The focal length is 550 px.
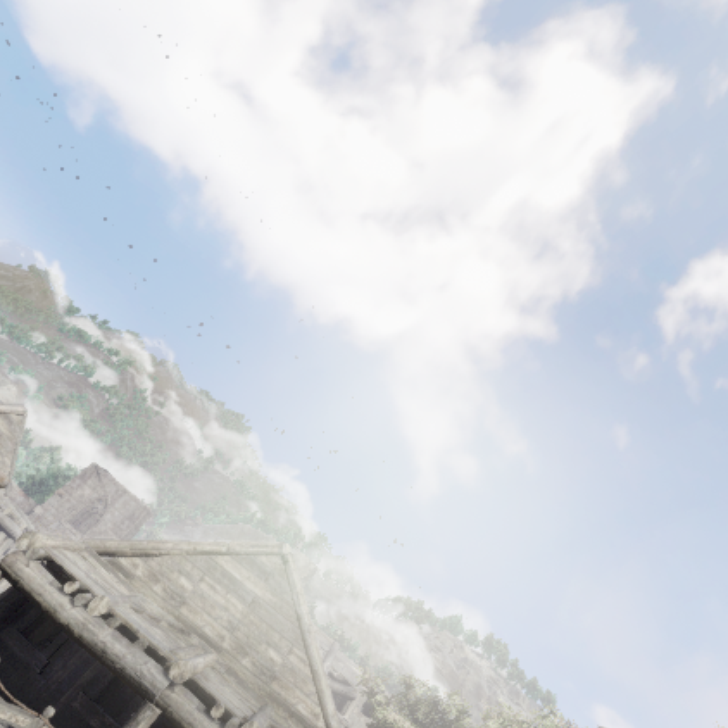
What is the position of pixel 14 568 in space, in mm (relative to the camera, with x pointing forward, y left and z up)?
(12330, 7333, -4351)

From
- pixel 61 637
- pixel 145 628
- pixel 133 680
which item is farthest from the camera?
pixel 61 637

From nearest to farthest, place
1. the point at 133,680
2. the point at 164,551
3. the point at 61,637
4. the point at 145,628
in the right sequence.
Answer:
the point at 133,680 < the point at 145,628 < the point at 61,637 < the point at 164,551

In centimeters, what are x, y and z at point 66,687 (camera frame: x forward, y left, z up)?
(1304, 662, -730)

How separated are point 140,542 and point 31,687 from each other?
3.66 m

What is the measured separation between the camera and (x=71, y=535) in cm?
4182

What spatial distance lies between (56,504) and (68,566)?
3441 cm

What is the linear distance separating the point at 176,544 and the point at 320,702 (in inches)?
216

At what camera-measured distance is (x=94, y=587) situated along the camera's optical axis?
1271cm

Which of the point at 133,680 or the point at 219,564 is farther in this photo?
the point at 219,564

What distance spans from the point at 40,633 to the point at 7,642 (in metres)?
2.68

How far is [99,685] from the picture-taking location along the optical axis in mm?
13115

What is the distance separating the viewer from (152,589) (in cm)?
1481

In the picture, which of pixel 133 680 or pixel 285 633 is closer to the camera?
pixel 133 680

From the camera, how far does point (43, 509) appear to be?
139ft

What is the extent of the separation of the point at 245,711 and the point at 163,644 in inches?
90.1

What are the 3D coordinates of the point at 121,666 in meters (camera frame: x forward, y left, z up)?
(11.51, 4.79, -6.08)

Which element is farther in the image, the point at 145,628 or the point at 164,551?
the point at 164,551

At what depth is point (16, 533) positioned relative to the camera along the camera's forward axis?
98.6 ft

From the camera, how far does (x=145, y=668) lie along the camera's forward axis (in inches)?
455

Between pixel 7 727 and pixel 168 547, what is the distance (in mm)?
4815

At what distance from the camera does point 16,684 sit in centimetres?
1293

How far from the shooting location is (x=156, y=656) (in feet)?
44.7
